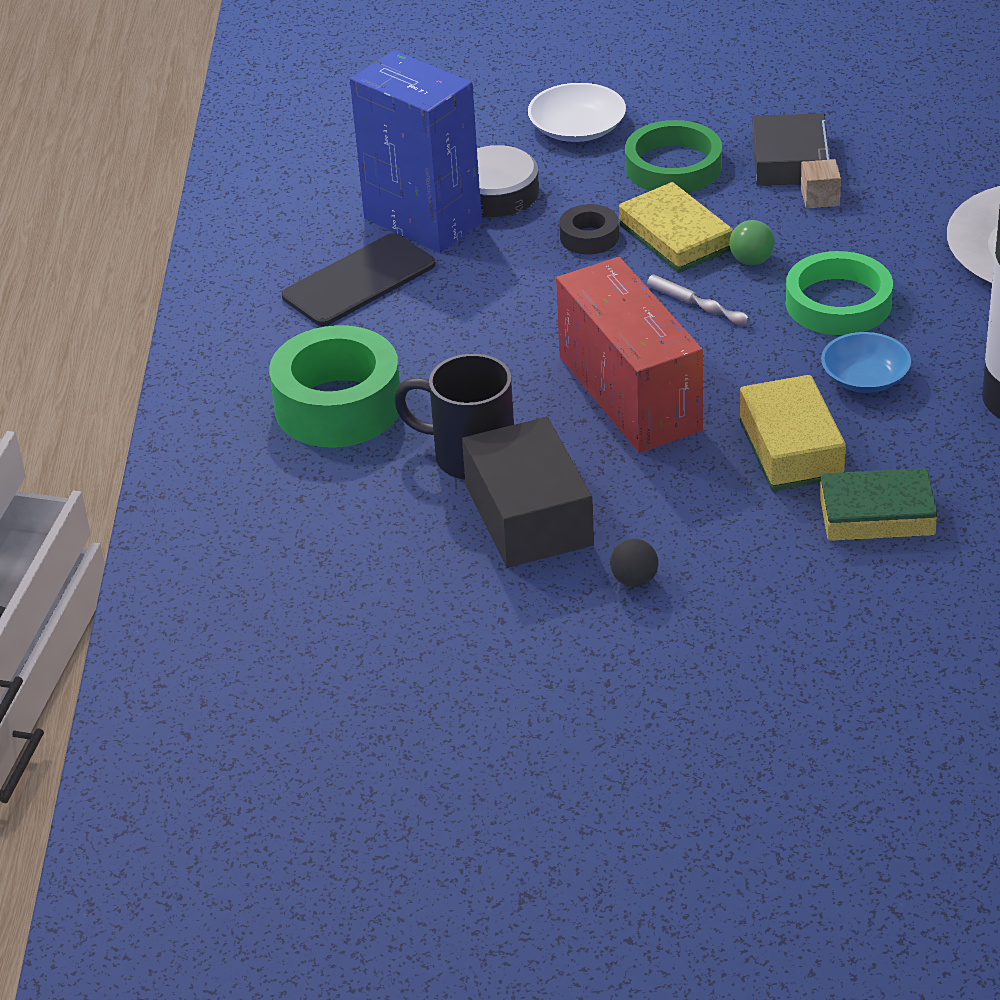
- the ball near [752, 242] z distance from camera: 2.43 metres
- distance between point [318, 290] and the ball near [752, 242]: 0.41 metres
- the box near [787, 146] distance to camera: 2.56 metres
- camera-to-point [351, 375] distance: 2.35 metres
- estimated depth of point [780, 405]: 2.24 metres
